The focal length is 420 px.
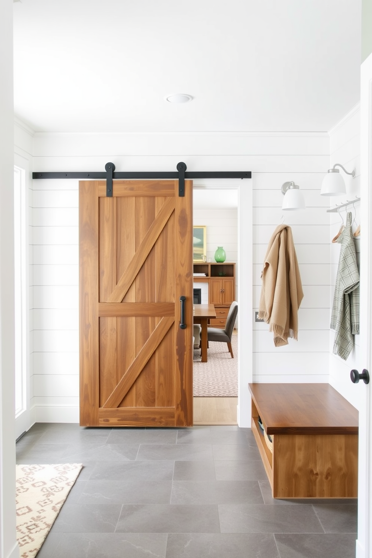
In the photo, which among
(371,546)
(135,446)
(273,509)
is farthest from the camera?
(135,446)

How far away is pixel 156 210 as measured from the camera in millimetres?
3479

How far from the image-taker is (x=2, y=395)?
1.57 m

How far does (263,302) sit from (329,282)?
0.62m

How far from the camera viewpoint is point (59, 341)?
3621mm

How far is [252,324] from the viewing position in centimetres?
353

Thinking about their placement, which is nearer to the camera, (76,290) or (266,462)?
(266,462)

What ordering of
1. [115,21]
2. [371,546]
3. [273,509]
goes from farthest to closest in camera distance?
[273,509]
[115,21]
[371,546]

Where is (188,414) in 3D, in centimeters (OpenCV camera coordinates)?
(2, 114, 349)

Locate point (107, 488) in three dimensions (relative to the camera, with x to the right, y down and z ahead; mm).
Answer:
(-488, 1298, 2570)

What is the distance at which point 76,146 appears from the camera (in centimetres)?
357

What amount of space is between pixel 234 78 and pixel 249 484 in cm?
253

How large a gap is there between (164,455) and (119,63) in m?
2.61

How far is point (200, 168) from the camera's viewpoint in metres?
3.54

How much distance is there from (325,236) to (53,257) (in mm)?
2337

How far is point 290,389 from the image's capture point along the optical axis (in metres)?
3.32

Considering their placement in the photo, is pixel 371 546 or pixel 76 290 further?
pixel 76 290

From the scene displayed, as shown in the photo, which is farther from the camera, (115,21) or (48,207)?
(48,207)

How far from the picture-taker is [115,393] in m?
3.49

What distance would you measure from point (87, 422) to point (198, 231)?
19.0 ft

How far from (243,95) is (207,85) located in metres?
0.29

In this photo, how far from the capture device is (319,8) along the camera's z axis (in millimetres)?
1852

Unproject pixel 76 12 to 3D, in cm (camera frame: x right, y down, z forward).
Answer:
(-49, -120, 187)
